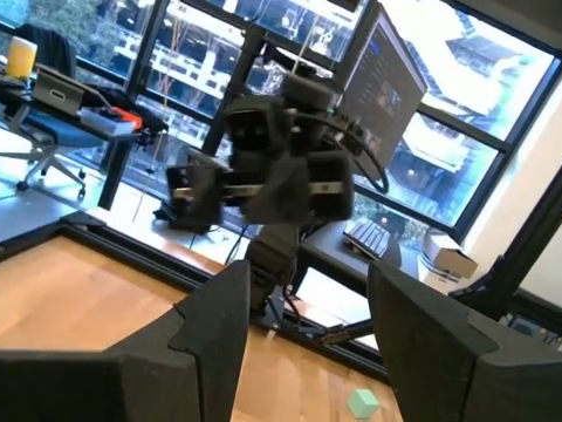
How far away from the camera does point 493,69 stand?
130.39 inches

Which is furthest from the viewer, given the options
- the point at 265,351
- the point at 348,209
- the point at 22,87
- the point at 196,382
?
the point at 22,87

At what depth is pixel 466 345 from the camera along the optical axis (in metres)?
0.061

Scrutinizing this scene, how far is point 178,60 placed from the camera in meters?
3.361

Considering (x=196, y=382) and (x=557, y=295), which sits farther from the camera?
(x=557, y=295)

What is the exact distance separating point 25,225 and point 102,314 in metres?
2.183

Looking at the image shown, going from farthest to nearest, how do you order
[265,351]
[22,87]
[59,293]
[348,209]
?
[22,87] > [265,351] > [59,293] > [348,209]

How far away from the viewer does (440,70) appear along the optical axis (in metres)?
3.354

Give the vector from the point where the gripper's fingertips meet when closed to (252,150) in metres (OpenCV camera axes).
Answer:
(-0.037, -0.081, 0.272)

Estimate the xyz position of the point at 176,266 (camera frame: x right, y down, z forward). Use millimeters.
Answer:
(-203, 108, 726)

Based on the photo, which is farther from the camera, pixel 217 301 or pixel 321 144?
pixel 321 144

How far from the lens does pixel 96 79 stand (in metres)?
3.392

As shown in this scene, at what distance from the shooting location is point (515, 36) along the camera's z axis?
10.473ft

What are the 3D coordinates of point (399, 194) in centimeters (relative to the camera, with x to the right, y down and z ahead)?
(113.0, -16.1, 362.3)

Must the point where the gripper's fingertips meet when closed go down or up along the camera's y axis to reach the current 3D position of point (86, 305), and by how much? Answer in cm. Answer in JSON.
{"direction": "down", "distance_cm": 11.6}

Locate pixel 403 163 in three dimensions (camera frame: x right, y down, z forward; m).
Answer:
(1.146, -0.444, 3.572)

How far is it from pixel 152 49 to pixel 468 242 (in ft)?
10.781

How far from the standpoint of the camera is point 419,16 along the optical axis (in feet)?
10.685

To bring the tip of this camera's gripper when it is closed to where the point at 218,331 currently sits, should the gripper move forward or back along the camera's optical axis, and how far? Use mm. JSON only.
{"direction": "back", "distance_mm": 40}

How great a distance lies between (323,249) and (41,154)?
2.730 m

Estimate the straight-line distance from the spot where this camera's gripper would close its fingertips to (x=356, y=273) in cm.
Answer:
95.1

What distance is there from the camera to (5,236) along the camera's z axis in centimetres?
210.1

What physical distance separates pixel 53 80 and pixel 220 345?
2211 millimetres

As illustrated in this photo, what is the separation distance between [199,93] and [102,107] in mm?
1550

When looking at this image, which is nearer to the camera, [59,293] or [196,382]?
[196,382]

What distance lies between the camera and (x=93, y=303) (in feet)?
1.800

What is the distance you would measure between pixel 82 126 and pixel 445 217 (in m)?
3.159
